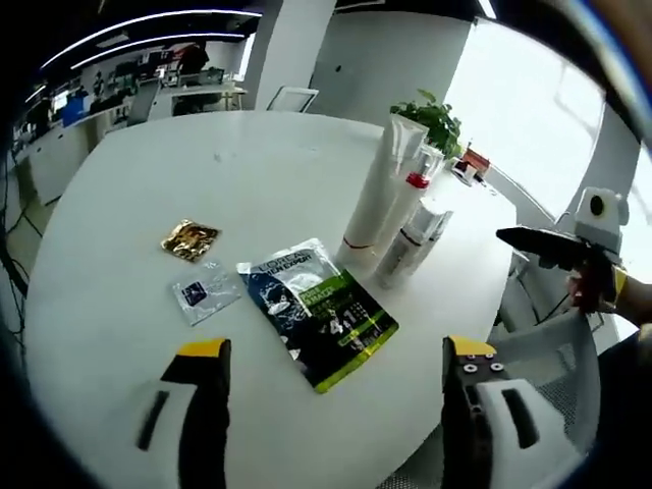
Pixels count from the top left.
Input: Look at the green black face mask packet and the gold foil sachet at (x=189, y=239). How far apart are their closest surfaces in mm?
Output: approximately 50mm
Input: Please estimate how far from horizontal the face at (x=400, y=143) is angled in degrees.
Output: approximately 81 deg
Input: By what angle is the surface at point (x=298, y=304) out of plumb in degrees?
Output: approximately 88 deg
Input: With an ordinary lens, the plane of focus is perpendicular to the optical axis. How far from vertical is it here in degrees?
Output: approximately 41 deg
